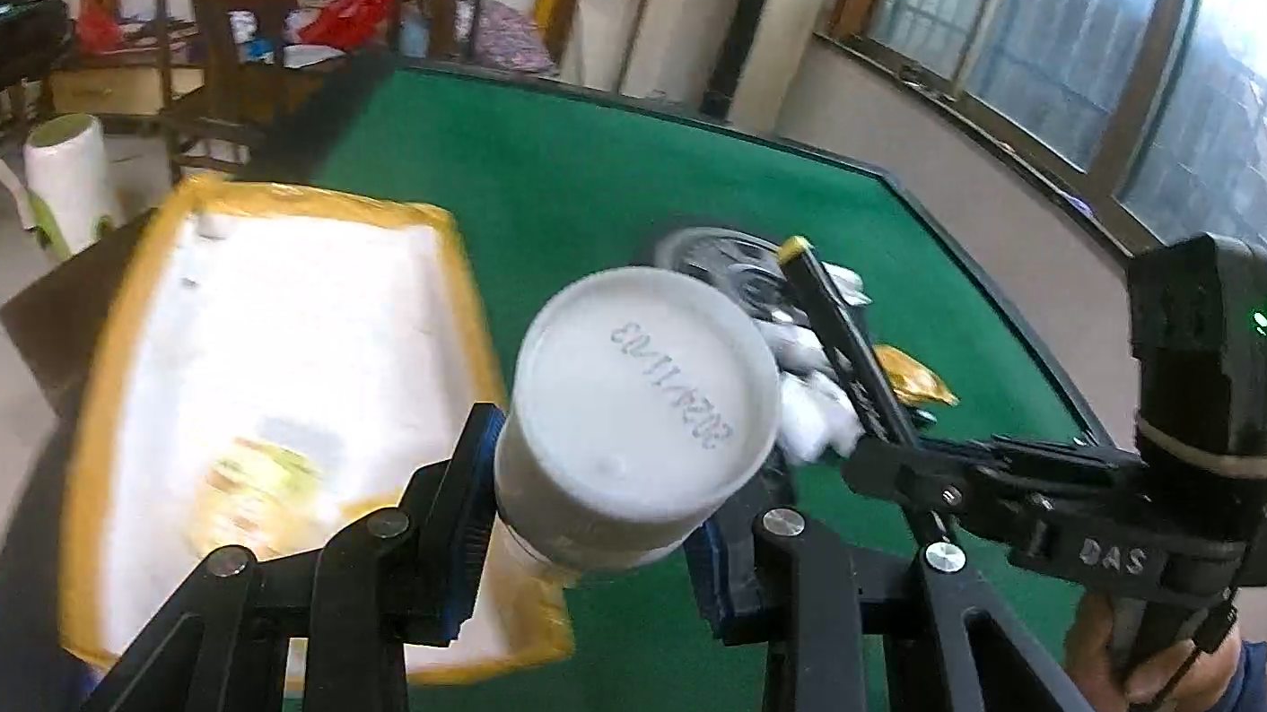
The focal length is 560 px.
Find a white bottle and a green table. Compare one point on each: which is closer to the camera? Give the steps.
White bottle: at (642, 403), depth ≈ 6.3 cm
Green table: at (610, 153), depth ≈ 61.6 cm
Comparison: 6.3 < 61.6
Closer to the camera: white bottle
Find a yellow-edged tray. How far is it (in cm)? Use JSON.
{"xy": [161, 314], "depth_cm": 23.5}
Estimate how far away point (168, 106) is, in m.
0.990
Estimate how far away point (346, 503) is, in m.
0.214
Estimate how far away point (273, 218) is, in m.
0.320
